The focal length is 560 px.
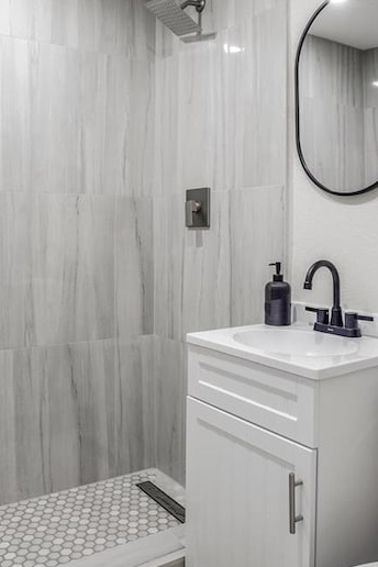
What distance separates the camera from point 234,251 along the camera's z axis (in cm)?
226

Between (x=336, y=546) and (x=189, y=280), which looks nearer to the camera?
(x=336, y=546)

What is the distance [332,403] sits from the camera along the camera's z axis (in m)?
1.39

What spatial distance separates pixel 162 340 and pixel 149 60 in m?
1.36

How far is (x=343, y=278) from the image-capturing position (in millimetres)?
1839

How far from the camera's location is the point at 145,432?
9.12ft

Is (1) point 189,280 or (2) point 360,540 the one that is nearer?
(2) point 360,540

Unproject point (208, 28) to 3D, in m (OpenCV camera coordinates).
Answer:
(0.08, -1.11, 2.31)

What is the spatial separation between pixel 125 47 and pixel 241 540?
2089 mm

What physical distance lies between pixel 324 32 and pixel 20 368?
1.78 metres

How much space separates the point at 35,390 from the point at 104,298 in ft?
1.64

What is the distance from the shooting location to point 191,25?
7.45ft

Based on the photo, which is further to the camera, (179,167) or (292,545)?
(179,167)

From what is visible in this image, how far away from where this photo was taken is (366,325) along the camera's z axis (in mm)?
1750

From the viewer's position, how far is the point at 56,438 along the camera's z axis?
8.26ft

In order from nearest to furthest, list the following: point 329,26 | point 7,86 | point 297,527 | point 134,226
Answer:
point 297,527 → point 329,26 → point 7,86 → point 134,226

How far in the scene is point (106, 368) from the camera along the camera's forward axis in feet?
8.66

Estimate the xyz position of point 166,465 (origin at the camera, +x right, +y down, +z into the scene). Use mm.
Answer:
(-107, 834, 2715)

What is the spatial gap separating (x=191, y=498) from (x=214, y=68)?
1649 millimetres

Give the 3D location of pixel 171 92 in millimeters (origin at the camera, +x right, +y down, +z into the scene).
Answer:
(-80, -902, 2552)

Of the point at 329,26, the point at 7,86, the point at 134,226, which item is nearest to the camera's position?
the point at 329,26

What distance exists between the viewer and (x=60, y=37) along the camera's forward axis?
2368 millimetres

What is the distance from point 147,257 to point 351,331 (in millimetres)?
1237
